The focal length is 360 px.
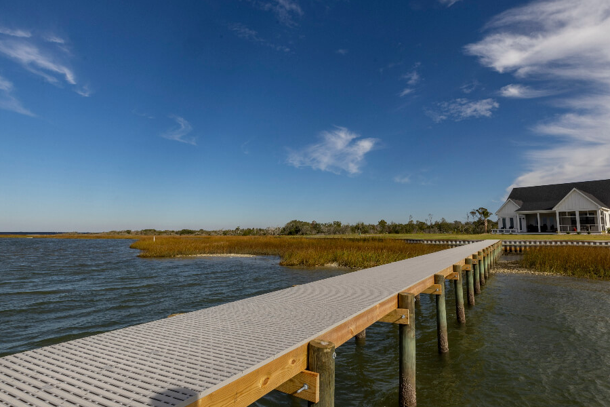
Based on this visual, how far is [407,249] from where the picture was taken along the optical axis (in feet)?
76.2

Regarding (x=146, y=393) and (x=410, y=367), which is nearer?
(x=146, y=393)

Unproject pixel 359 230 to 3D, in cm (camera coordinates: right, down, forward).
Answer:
(972, 470, 6050)

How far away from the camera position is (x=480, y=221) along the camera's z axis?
160 ft

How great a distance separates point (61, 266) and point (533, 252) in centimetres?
2936

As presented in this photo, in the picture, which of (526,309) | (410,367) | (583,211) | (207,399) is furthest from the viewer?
(583,211)

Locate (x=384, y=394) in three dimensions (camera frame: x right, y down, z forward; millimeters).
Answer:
(1381, 3235, 5969)

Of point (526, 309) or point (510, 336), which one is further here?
point (526, 309)

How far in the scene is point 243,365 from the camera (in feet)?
9.99

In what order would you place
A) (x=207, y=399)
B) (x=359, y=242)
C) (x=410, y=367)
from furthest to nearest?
(x=359, y=242), (x=410, y=367), (x=207, y=399)

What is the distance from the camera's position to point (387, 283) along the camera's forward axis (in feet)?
23.8

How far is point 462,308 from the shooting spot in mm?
9836

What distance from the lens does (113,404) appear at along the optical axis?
2.51m

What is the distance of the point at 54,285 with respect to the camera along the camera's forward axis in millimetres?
16693

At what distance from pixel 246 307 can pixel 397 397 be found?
2.92m

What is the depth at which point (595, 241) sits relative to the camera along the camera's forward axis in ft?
84.6

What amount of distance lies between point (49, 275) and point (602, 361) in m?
23.4

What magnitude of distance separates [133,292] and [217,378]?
14.0 meters

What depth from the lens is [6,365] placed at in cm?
343

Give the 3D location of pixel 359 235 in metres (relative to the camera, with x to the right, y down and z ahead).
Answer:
(8.37, 4.85, 52.13)

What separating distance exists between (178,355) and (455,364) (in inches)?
228

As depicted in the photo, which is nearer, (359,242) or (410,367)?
(410,367)

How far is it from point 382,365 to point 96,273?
18.8m
